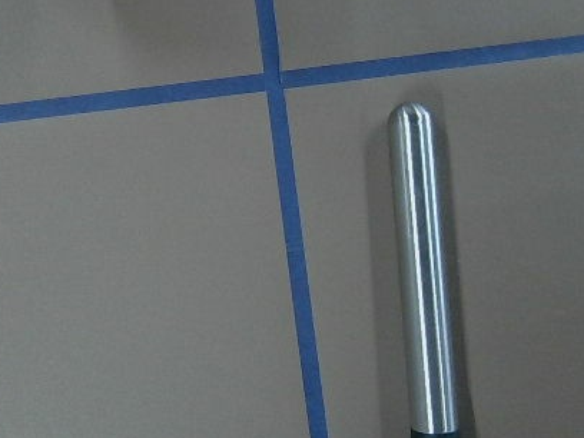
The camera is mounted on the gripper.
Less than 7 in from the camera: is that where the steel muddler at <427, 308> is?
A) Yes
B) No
B) No
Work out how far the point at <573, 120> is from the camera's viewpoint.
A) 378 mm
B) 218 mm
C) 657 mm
A) 378 mm
